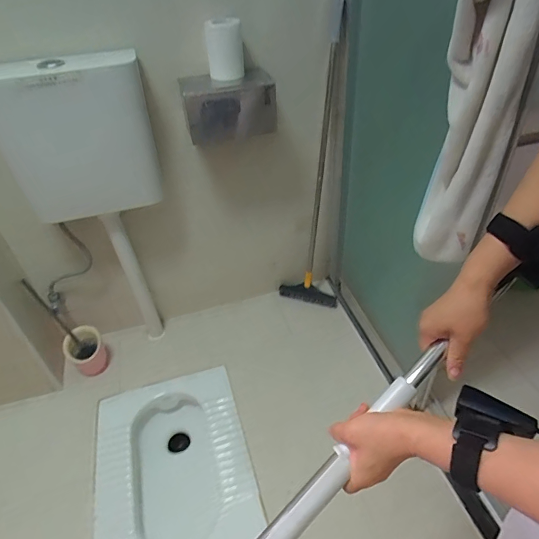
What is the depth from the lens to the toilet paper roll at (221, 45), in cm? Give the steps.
Edge pixels: (221, 18), (228, 81)
Physical size across the view ≈ 15.3 cm
Size in the image = √((228 − 221)² + (81 − 18)²) = 63 px
Focal length ≈ 400 px
Distance from the camera = focal length × physical size / size in the image = 400 × 15.3 / 63 = 97.1 cm
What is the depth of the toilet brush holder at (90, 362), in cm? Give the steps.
Edge pixels: (86, 325), (86, 376)
Physical size across the view ≈ 17.1 cm
Size in the image = 376 − 325 = 51 px
Distance from the camera = focal length × physical size / size in the image = 400 × 17.1 / 51 = 134.1 cm
